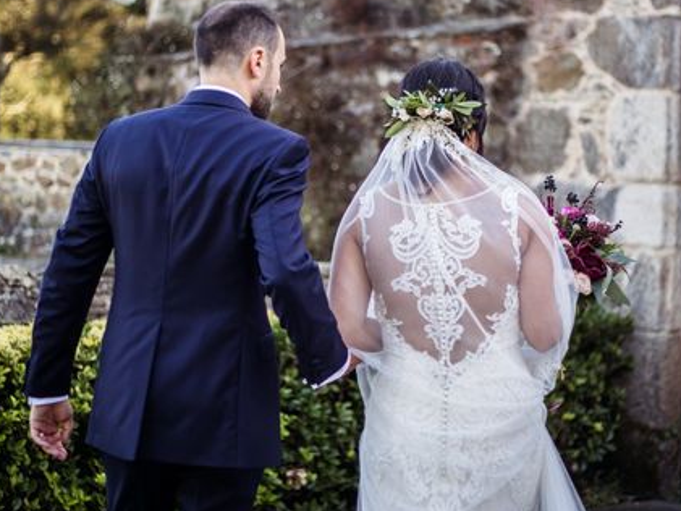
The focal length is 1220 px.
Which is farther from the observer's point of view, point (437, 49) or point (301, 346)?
point (437, 49)

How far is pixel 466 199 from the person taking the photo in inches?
141

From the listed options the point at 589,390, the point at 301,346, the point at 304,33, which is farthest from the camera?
the point at 304,33

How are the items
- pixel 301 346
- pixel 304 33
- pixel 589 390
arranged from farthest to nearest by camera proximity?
pixel 304 33 > pixel 589 390 > pixel 301 346

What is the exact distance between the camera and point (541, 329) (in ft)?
11.8

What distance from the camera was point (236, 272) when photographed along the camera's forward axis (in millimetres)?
3180

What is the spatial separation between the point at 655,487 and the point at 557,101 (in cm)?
217

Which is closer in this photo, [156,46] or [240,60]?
[240,60]

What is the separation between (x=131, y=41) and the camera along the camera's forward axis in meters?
10.5

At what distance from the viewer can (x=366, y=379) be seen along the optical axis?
12.5 feet

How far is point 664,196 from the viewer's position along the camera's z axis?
6.45 m

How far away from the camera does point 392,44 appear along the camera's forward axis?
7625mm

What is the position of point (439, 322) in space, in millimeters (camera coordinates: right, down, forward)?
(289, 196, 3592)

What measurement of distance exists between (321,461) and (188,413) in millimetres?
2321

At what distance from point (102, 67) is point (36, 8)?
3.99ft

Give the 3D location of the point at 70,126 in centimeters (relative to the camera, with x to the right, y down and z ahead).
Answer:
(-243, -116, 1096)

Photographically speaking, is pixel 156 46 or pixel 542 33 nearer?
pixel 542 33

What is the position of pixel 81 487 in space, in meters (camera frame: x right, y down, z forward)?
(-0.97, 0.87, 4.63)

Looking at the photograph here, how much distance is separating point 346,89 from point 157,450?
500cm

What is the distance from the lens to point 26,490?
443 cm

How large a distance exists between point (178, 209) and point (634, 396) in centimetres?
410

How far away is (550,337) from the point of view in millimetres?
3612

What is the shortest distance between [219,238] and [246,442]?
1.73 ft
